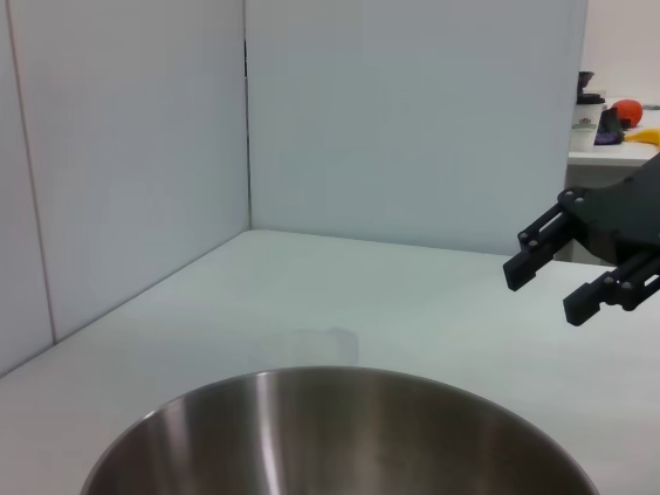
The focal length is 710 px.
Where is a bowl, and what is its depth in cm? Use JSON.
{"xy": [249, 462], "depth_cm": 40.5}
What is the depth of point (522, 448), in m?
0.36
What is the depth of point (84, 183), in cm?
66.4
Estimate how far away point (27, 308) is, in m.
0.62
